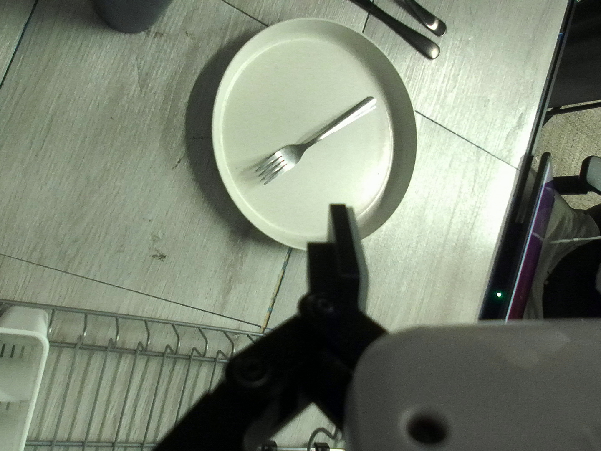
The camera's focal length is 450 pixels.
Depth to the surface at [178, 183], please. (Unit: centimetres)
45.7 cm

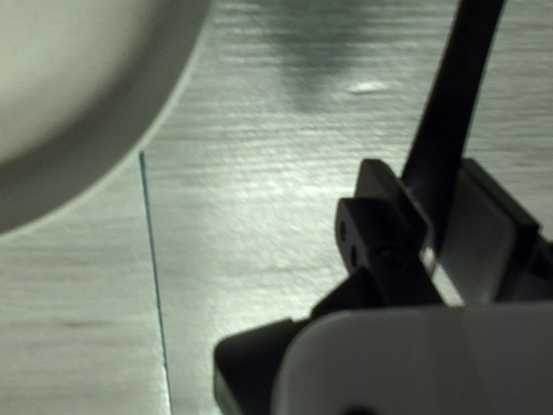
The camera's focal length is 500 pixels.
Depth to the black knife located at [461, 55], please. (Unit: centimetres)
14.4 cm

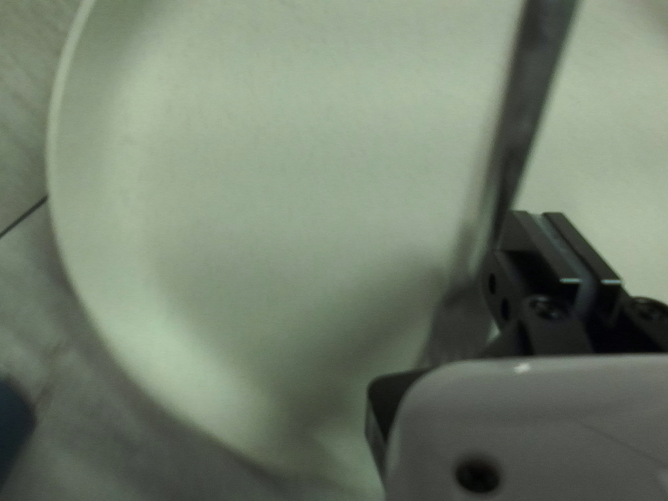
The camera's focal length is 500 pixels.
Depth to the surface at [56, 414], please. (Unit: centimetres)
21.1 cm

